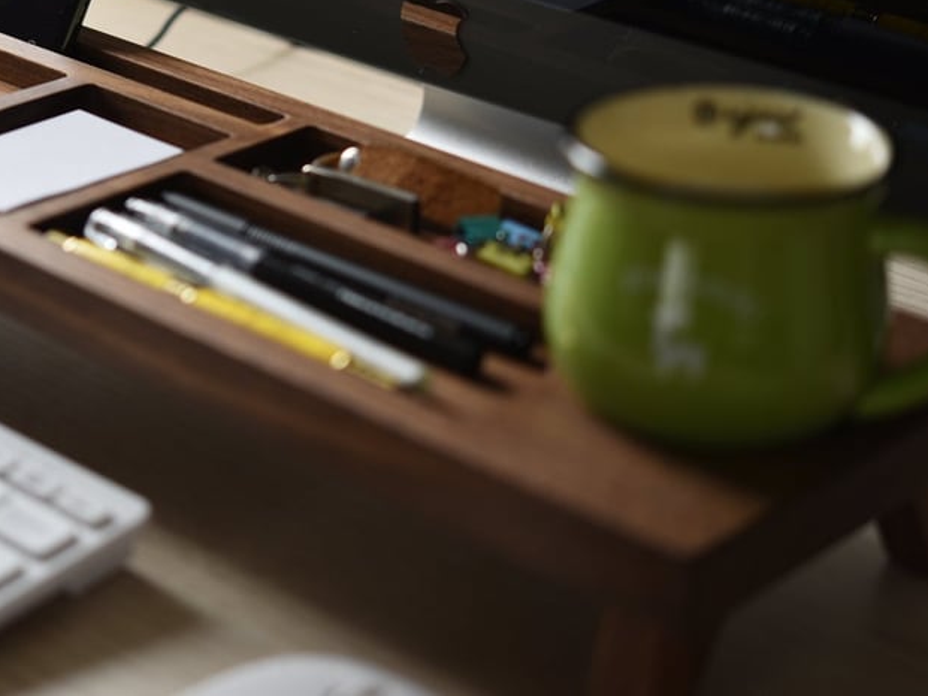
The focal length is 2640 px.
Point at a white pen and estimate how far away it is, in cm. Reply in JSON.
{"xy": [253, 296], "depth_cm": 86.6}
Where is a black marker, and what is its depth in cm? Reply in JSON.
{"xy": [368, 280], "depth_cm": 88.2}
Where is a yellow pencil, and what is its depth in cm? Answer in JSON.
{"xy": [221, 308], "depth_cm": 86.1}
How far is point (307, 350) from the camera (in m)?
0.837
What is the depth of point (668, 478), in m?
0.773
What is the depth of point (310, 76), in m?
1.241
